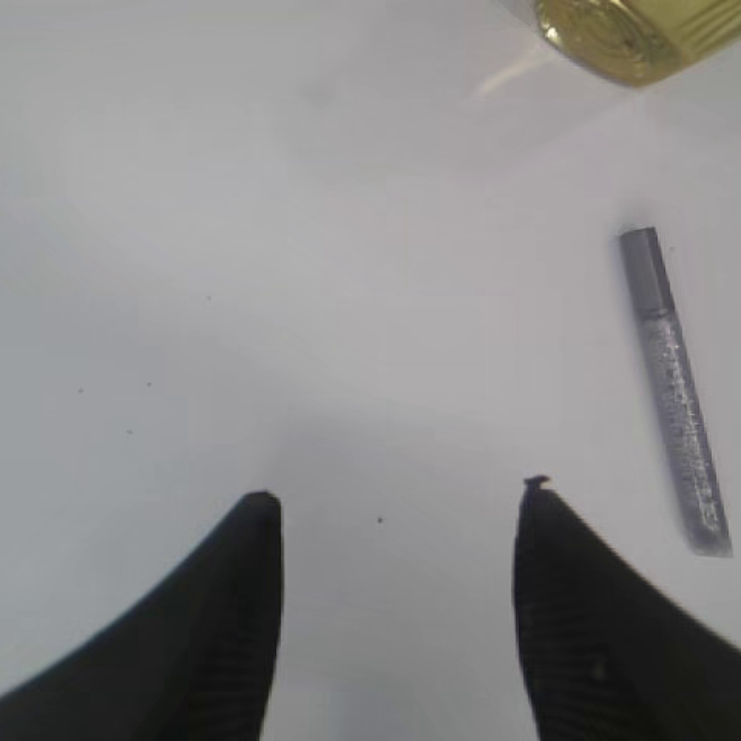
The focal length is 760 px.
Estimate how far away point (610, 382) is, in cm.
28.5
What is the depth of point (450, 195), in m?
0.269
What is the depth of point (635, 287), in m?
0.281
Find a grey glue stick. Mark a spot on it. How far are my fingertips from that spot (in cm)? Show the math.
Where the fingertips would meet: at (400, 546), depth: about 12.0 cm
Grey glue stick: at (675, 388), depth: about 28.1 cm
Ahead = object depth - fingertip depth = 28.1 - 12.0 = 16.1 cm
Right of the fingertips: about 10.4 cm
Down from the fingertips: about -1.6 cm
Distance = sqrt(ahead^2 + right^2 + down^2) = sqrt(16.1^2 + 10.4^2 + (-1.6)^2) = 19.2 cm
